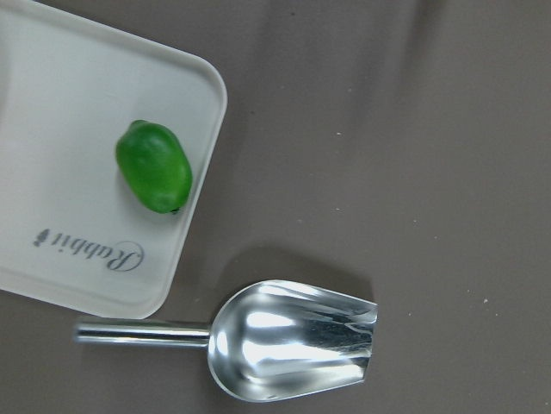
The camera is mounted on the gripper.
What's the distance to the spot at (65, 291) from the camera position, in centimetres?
32.8
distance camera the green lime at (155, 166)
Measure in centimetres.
28.3
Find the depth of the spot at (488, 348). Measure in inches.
14.3
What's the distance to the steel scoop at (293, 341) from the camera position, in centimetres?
33.5
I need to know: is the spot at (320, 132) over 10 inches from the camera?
Yes.
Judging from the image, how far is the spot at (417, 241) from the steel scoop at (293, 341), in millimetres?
138
